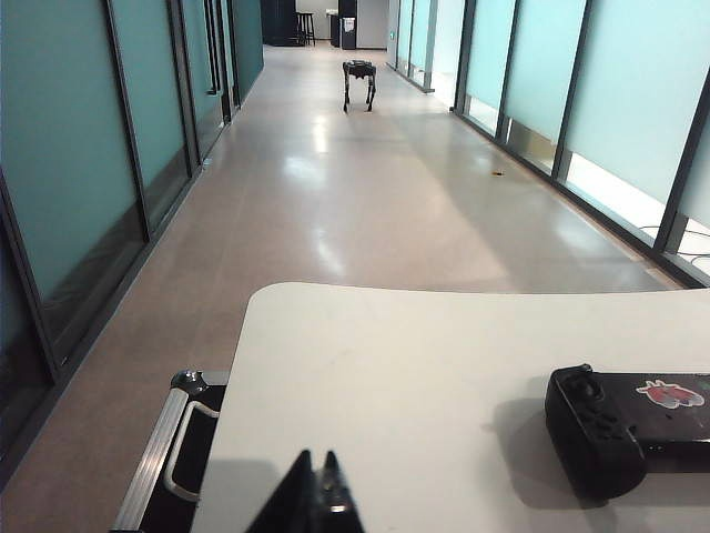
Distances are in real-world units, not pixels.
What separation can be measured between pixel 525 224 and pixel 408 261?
792mm

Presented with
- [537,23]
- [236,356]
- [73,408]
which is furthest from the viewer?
[537,23]

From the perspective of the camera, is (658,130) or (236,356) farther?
(658,130)

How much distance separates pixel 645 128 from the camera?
7.632 feet

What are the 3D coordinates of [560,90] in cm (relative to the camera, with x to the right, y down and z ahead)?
(118.3, -106.8, 305.1)

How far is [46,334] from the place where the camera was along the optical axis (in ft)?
4.381

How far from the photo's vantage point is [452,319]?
55.7 cm

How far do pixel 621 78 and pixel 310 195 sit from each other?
1.710 metres

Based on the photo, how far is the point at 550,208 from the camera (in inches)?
111.62

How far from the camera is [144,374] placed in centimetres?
150.8

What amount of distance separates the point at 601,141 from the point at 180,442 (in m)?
2.763

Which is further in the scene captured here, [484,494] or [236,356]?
[236,356]

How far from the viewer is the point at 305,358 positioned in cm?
48.7

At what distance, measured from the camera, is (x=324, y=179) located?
3.177 metres

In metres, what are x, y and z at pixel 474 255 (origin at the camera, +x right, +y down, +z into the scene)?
(0.497, -0.054, 2.277)

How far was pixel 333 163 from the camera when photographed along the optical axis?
3.468 m

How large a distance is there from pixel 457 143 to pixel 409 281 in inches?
90.98
